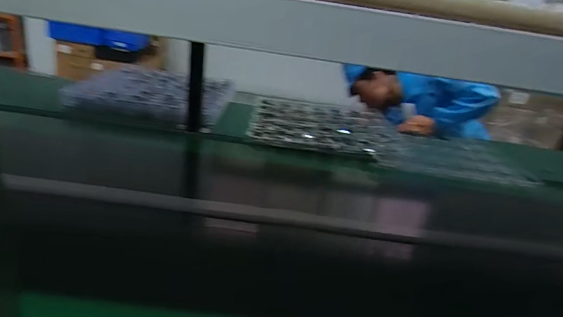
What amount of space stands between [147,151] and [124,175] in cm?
11.8

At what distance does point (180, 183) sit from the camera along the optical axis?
4.379ft

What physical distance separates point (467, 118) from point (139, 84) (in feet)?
4.171

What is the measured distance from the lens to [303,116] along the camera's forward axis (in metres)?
1.534

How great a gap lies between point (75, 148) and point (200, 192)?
1.463 feet

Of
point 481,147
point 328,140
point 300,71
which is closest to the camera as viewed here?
point 328,140

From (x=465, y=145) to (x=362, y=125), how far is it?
0.384 m

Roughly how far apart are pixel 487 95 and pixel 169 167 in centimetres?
110.8

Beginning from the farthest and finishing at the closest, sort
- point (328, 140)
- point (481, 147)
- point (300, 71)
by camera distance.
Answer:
point (300, 71)
point (481, 147)
point (328, 140)

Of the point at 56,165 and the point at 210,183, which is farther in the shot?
the point at 210,183

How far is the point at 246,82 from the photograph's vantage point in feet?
5.476

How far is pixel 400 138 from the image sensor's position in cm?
133.6

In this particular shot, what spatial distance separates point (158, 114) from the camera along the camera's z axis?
1282 mm

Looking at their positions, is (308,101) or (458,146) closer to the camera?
(458,146)

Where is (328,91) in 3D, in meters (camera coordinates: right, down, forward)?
(0.197, -0.281, 1.635)

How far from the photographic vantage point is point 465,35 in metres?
0.786

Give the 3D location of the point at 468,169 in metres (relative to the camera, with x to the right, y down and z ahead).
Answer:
(0.581, 0.035, 1.210)

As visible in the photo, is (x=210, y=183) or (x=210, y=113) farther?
(x=210, y=183)

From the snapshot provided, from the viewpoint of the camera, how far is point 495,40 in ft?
2.416

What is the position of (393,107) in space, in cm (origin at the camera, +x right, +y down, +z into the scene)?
(50.1, -22.8, 173.9)

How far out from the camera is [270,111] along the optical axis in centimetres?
149.2

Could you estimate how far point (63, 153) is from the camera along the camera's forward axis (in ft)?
4.243

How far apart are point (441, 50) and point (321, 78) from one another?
0.800 m
